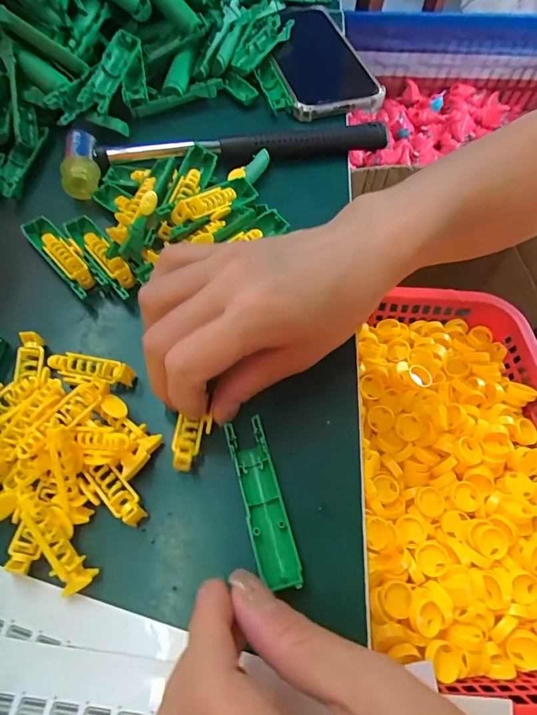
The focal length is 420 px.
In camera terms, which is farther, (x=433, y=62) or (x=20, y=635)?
(x=433, y=62)

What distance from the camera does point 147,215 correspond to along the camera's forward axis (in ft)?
0.824

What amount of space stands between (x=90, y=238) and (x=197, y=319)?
13.1 centimetres

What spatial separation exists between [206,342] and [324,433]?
0.090 m

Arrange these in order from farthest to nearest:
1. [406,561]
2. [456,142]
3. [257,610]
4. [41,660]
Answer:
1. [456,142]
2. [406,561]
3. [41,660]
4. [257,610]

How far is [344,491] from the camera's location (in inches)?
8.41

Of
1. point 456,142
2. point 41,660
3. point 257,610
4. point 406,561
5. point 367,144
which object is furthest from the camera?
point 456,142

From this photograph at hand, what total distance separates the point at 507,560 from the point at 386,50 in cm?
122.9

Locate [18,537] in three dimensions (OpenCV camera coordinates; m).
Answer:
(-0.111, 0.080, 0.185)

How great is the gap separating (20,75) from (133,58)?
83 millimetres

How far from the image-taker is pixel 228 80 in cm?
34.1

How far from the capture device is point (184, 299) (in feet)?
0.612

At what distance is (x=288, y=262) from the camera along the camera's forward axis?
18.8 cm

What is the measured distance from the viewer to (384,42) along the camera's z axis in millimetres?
1052

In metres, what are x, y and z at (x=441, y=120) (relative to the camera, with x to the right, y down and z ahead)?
(0.443, -0.608, 1.067)

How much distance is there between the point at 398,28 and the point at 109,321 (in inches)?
47.32

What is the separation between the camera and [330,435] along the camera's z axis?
22.3 cm

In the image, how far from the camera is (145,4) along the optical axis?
1.060ft

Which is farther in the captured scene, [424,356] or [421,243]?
[424,356]

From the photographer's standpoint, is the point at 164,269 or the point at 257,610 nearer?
the point at 257,610

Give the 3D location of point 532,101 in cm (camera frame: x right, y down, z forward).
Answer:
(74.8, -72.6, 118.1)

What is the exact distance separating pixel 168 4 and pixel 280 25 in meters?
0.103

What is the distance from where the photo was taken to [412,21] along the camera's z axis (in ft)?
3.431
